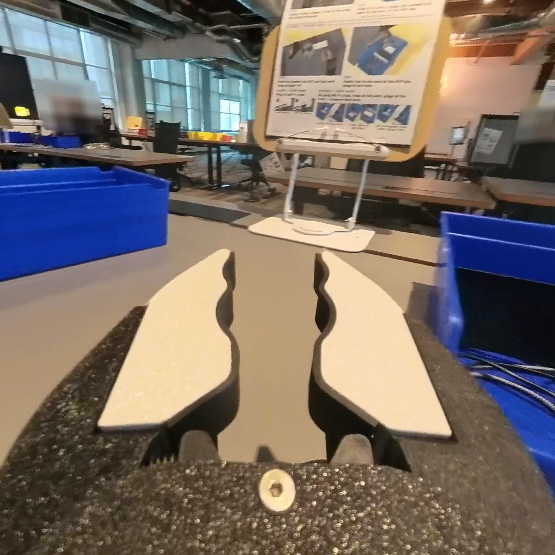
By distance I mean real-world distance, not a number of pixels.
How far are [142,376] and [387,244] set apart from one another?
56.2 centimetres

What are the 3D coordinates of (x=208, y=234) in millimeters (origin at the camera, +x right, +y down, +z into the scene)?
(-129, -82, 572)

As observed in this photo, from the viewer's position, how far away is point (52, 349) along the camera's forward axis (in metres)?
0.27

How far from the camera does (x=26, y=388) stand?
0.23 meters

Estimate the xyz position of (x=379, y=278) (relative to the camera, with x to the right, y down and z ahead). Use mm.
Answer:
(145, 0, 441)

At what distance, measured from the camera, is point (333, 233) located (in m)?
0.60

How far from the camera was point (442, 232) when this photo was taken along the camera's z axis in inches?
12.60

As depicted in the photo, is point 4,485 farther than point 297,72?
No

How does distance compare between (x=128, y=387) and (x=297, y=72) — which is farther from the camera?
(x=297, y=72)

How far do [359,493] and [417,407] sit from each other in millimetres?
24

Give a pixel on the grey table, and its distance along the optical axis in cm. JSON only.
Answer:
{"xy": [26, 335], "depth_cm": 28.2}

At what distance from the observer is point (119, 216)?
43.0 cm

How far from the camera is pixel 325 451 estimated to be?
0.20 meters

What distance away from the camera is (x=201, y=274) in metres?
0.10

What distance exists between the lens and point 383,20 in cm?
52.4

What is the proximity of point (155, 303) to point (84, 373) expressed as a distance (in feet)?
0.09

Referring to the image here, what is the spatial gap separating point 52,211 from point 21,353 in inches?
7.49
